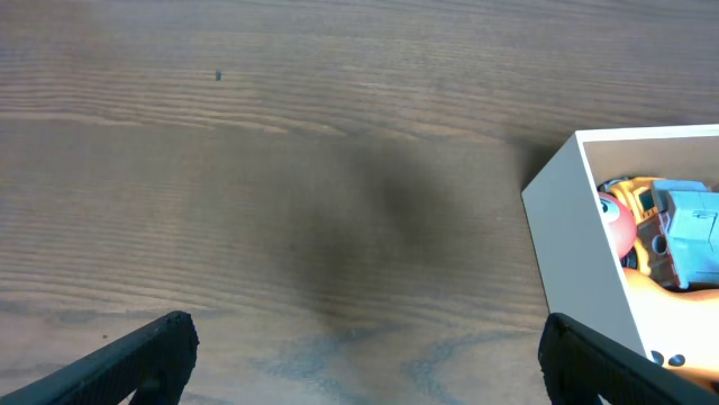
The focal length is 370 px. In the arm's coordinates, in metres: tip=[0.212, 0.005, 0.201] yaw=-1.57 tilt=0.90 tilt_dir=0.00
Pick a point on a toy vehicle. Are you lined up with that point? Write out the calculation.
Toy vehicle: at (672, 206)
Where the gripper would land, going straight down: (360, 361)
Gap right in the picture ≈ 0.222 m
Gap up in the picture ≈ 0.099 m
Picture right, in the arm's axes = (cos(yaw), sin(yaw)) = (cos(-1.57), sin(-1.57)) = (0.001, -1.000)
Picture up, in the arm's axes = (-sin(yaw), cos(yaw)) = (1.000, 0.001)
Move = gap right · picture right + gap up · picture up = 0.222 · (0.001, -1.000) + 0.099 · (1.000, 0.001) = (0.099, -0.222) m
Goal = tip + move = (0.212, 0.005) + (0.099, -0.222) = (0.311, -0.217) m
Distance to move = √(0.099² + (-0.222)²) = 0.243 m
Lined up (within 0.02 m)? 0.243 ≥ 0.02, so no
